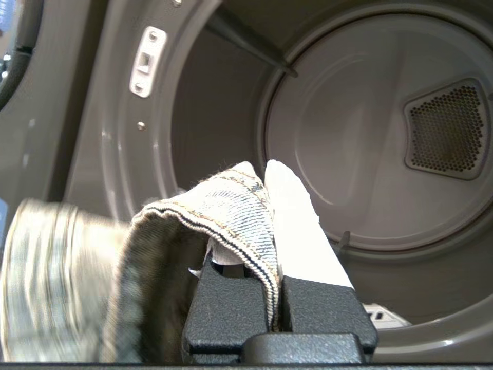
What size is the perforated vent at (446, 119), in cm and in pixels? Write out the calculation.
Real size: about 21.4 cm
Opposite edges: (446, 86), (447, 176)
Size in the image = sqrt((447 - 446)^2 + (176 - 86)^2) = 90 px
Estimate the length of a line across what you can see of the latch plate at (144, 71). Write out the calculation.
Real size: about 8.1 cm
Opposite edges: (137, 95), (157, 28)
Size in the image = sqrt((157 - 137)^2 + (95 - 28)^2) = 70 px
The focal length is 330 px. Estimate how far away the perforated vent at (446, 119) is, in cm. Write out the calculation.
Depth = focal length * real size / size in the image = 330 * 21.4 / 90 = 78.5 cm
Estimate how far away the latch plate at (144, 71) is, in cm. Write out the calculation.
Depth = focal length * real size / size in the image = 330 * 8.1 / 70 = 38.2 cm
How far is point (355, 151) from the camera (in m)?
0.906
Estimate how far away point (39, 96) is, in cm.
50.2
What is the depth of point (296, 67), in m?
0.920
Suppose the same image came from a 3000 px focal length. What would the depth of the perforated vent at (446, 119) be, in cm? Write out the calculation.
Depth = focal length * real size / size in the image = 3000 * 21.4 / 90 = 713.3 cm
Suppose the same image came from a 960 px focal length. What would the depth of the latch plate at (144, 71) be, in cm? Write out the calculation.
Depth = focal length * real size / size in the image = 960 * 8.1 / 70 = 111.1 cm
